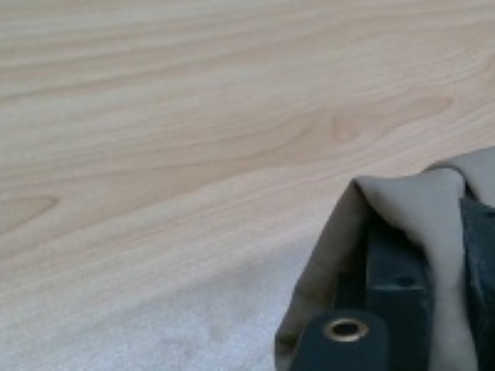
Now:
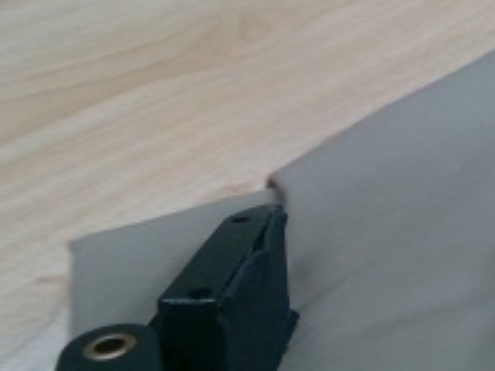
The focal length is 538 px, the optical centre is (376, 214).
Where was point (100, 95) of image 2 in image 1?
[215, 175]
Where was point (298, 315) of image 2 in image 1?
out of view
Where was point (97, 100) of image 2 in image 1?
[213, 180]
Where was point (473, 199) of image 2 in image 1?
out of view
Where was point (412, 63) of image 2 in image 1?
hidden
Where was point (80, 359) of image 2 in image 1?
on the gripper
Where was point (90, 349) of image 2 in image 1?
on the gripper
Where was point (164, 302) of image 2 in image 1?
on the gripper
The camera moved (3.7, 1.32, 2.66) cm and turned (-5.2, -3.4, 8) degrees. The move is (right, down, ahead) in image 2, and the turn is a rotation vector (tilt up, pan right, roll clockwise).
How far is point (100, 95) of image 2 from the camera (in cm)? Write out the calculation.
In image 1: (215, 175)
Lens distortion: small
Corrected for the turn = (215, 175) rotated by (5.2, 3.4, -8) degrees = (241, 147)
Shift in x = 241 − 100 = 141 px
Pixels from centre = 241 − 376 = -135 px
Depth = (focal length × move right − pixels from centre × move ahead) ÷ shift = (538 × 3.7 − (-135) × 2.66) ÷ 141 = (1990.6 − (-359.1)) ÷ 141 = 2349.7 ÷ 141 = 16.7 cm
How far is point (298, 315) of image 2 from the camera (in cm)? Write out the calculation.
In image 1: out of view, so can't triangulate
Depth by eye ≈ 11.7 cm
